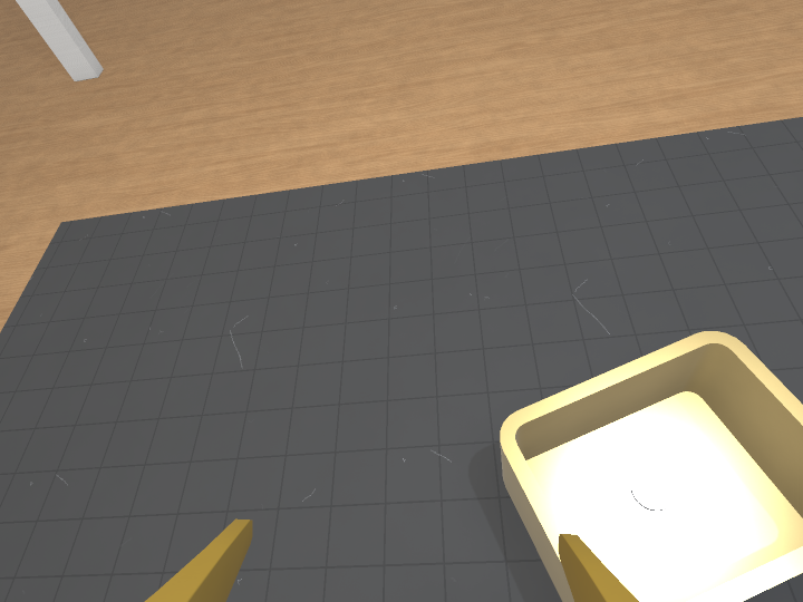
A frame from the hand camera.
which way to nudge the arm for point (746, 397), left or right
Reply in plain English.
For alignment with point (746, 397), the direction of travel is right.
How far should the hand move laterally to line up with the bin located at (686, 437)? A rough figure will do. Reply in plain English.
In the left-right direction, the bin located at (686, 437) is displaced from the claw by 161 millimeters to the right.
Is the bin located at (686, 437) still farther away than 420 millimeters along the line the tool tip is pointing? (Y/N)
N
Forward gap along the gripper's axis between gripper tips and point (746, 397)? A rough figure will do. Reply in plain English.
Depth-wise, along the approach, point (746, 397) lies in front of the fingers by 159 millimeters.
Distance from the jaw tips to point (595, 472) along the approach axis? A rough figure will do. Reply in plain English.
Only counting the approach direction, point (595, 472) is forward of the fingertip plane by 178 millimeters.
